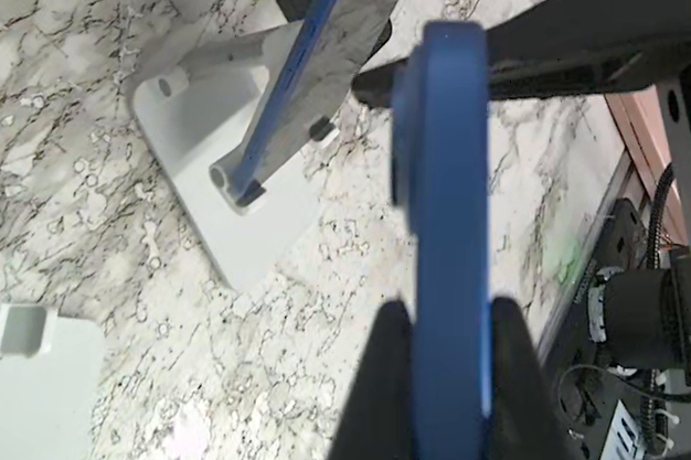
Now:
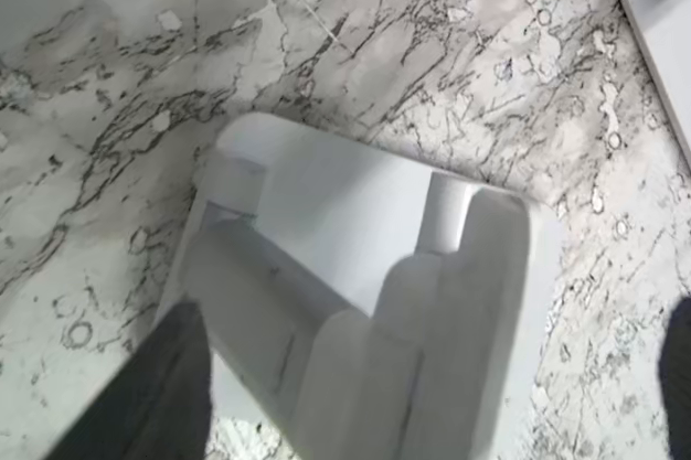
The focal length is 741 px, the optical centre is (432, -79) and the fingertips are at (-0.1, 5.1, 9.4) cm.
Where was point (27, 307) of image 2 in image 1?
out of view
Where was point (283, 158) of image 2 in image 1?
out of view
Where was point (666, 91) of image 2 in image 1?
[193, 218]
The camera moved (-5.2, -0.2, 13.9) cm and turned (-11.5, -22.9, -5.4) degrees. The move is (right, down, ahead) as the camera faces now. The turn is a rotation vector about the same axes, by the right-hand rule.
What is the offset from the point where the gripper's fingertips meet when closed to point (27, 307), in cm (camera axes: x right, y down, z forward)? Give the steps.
Match in image 1: out of view, so can't triangulate
Depth by eye ≈ 17.0 cm
Right of the camera ≈ -9.4 cm
Down from the camera ≈ 8.3 cm
Offset = (right, down, depth) - fingertips = (-9.4, 8.3, 17.0) - (-0.1, 5.1, 9.4) = (-9.3, 3.2, 7.6) cm
Would the fingertips close on that exact spot? no
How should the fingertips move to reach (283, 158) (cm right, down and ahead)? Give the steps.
Match in image 1: out of view, so can't triangulate
Depth by eye ≈ 19.2 cm
Right of the camera ≈ -3.9 cm
Down from the camera ≈ 5.8 cm
Offset = (right, down, depth) - fingertips = (-3.9, 5.8, 19.2) - (-0.1, 5.1, 9.4) = (-3.8, 0.7, 9.8) cm
Would the fingertips close on that exact spot? no
